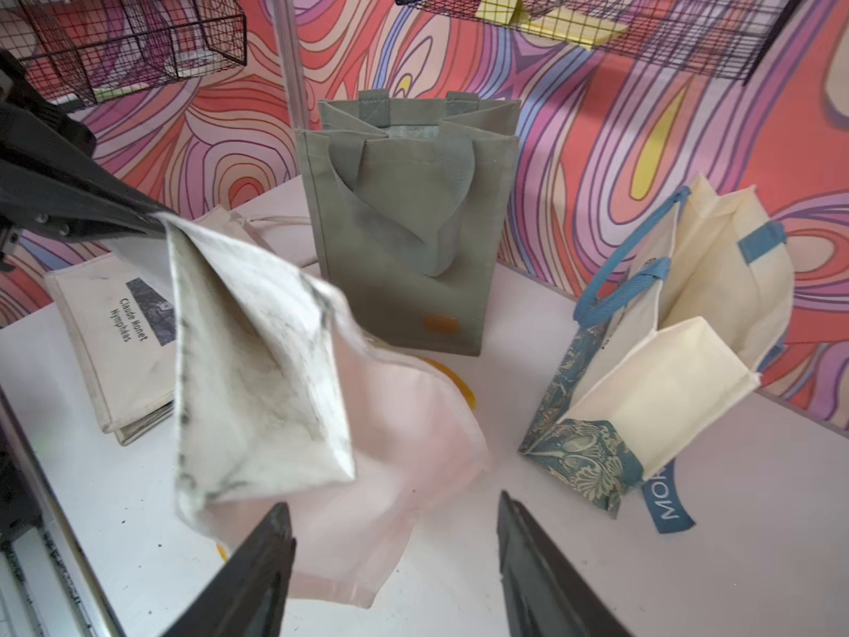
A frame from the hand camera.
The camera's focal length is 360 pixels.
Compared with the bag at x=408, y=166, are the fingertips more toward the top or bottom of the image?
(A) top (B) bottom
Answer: (B) bottom
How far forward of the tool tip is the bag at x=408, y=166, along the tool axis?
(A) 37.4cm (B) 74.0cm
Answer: (A) 37.4cm
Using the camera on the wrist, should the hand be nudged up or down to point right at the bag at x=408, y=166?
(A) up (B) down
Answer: (A) up
